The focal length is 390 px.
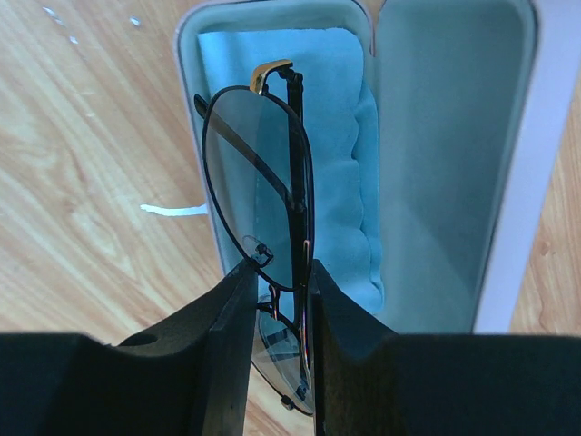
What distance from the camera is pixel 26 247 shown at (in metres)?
0.162

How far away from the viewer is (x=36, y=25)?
5.05 inches

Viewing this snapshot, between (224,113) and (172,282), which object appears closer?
(224,113)

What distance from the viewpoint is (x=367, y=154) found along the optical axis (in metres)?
0.154

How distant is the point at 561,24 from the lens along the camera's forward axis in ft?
0.246

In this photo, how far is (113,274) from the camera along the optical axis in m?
0.176

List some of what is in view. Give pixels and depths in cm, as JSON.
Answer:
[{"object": "light-blue cloth", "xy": [342, 136], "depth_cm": 14.9}, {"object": "open pink case", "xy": [515, 182], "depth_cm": 8.8}]

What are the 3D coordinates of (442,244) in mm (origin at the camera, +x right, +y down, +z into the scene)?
(47, 8, 120)

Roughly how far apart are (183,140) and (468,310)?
0.118 metres

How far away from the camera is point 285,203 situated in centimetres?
13.8

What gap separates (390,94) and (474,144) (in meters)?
0.047

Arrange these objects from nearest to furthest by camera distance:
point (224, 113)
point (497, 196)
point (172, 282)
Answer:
1. point (497, 196)
2. point (224, 113)
3. point (172, 282)

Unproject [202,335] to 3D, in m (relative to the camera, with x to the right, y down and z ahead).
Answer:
(-0.017, 0.023, 0.076)

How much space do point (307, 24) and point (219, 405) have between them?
0.122 m

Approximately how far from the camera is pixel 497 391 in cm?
3.0

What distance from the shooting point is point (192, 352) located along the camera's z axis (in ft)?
0.201

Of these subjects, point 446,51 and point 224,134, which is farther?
point 224,134

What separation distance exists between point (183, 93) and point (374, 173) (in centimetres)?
8.0
